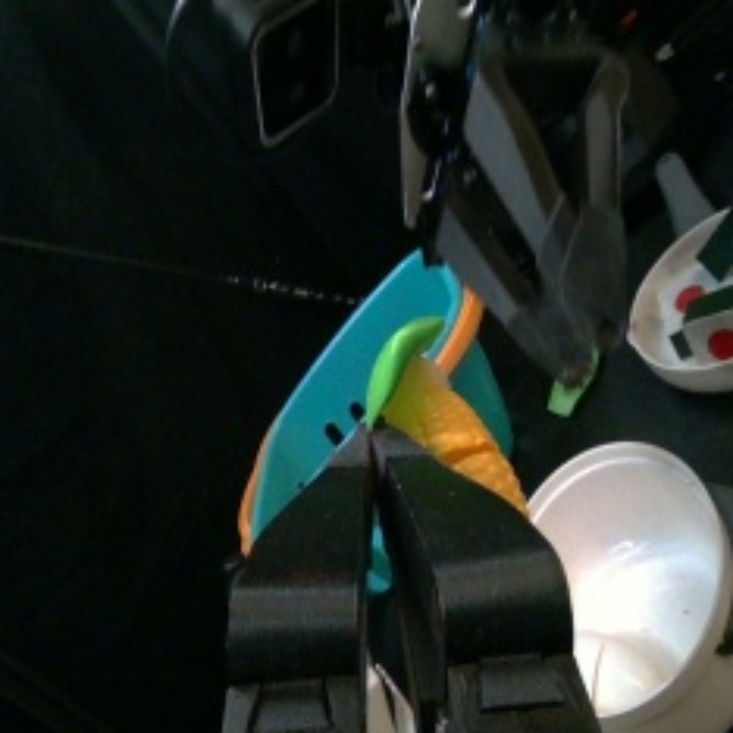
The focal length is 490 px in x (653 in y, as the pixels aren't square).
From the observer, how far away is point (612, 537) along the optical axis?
11.60 inches

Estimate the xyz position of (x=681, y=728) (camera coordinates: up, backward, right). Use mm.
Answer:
(-116, -209, 134)

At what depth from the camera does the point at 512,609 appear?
0.07 meters

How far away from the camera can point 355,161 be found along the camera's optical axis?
2.344 feet

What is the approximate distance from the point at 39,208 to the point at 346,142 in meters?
0.39

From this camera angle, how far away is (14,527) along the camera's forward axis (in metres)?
0.39

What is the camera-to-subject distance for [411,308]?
504 millimetres

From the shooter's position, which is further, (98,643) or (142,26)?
(142,26)

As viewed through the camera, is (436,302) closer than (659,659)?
No

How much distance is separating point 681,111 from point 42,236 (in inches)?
24.43

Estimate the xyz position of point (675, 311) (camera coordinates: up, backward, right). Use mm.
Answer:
(29, -346, 217)

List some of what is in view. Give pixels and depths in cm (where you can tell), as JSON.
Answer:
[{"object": "corn cob", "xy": [452, 433]}, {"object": "white bowl", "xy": [634, 577], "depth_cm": 28.3}]

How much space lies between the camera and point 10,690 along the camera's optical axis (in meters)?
0.35

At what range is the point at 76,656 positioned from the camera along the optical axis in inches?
15.44

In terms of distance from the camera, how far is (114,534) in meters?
0.44

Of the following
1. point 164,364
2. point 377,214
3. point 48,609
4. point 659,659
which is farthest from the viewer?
point 377,214

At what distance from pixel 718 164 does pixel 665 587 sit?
0.975 feet

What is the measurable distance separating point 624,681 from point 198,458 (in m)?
0.42
